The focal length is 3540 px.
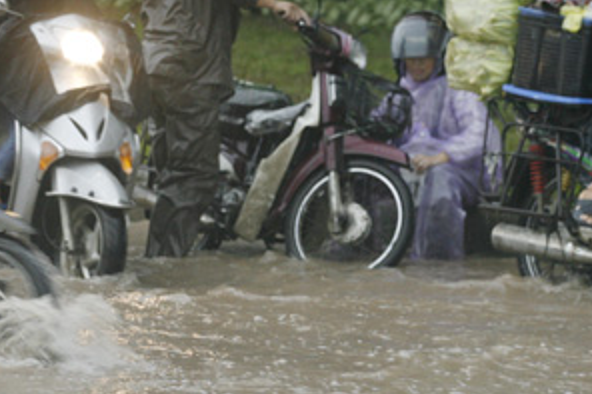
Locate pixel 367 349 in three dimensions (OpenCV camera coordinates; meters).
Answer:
(0.27, 0.58, 13.57)

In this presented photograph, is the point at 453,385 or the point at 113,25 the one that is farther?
the point at 113,25

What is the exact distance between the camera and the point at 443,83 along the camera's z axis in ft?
61.2

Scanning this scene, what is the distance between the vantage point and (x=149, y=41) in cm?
1818

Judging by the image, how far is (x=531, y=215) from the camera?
1665 cm

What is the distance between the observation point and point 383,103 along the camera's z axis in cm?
1784

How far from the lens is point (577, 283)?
669 inches

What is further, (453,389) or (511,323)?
(511,323)

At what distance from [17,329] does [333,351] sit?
5.46 ft

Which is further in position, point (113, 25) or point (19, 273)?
point (113, 25)

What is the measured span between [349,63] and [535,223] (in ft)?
5.35

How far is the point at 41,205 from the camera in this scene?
16701mm

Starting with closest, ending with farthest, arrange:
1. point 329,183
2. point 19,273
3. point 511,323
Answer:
point 19,273 → point 511,323 → point 329,183

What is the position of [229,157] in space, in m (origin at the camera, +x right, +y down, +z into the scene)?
(-0.36, -0.22, 19.03)

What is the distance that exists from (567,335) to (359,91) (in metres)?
3.85

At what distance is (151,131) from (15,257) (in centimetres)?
688

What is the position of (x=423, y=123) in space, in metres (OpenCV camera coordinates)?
(0.67, -0.39, 18.61)

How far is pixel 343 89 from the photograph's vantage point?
1781 centimetres

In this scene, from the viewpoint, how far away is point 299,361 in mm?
13078

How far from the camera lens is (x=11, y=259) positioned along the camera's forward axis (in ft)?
39.2

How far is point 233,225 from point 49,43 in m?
2.30

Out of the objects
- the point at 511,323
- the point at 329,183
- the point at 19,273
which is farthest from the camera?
the point at 329,183

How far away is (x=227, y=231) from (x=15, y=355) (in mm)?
6220
